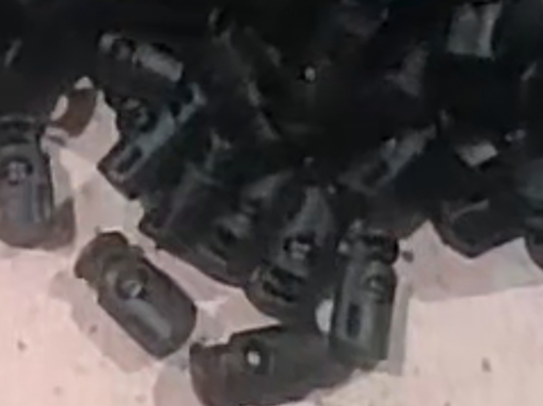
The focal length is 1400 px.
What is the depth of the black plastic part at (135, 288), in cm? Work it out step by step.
Edges: (86, 243), (187, 344)
Actual size ~ 2.9 cm
Size in the image = sqrt((187 - 86)**2 + (344 - 243)**2) = 143 px
Depth = focal length * actual size / size in the image = 1400 * 2.9 / 143 = 28.4 cm
